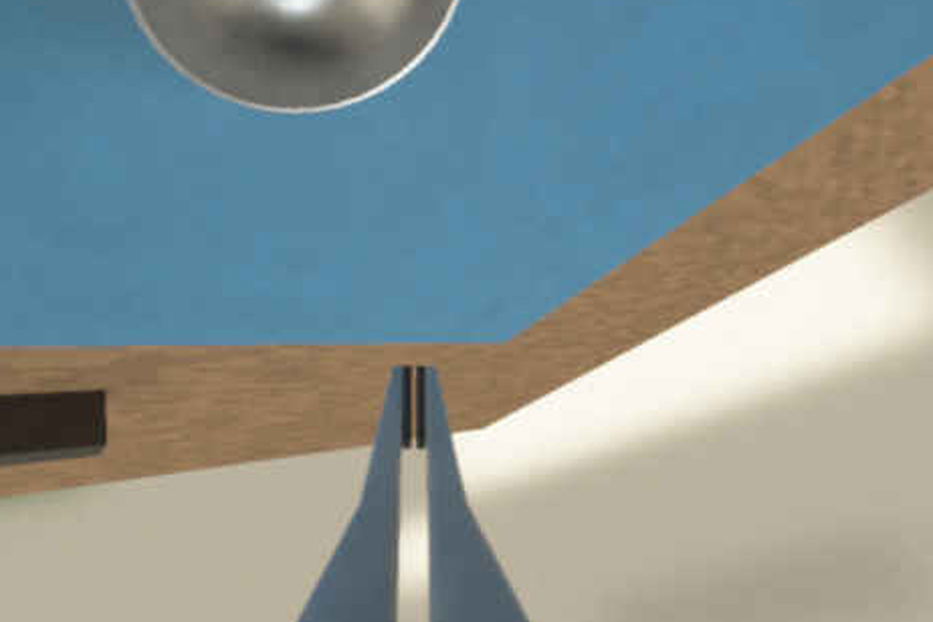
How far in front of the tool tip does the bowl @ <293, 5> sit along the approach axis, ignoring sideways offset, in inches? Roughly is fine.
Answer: 9
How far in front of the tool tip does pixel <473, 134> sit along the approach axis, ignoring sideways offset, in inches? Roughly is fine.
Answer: 12
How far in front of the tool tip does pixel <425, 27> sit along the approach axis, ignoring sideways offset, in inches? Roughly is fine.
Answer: 8
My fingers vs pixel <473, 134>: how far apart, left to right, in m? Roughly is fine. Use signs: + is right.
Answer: +0.04
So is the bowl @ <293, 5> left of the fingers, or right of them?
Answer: left
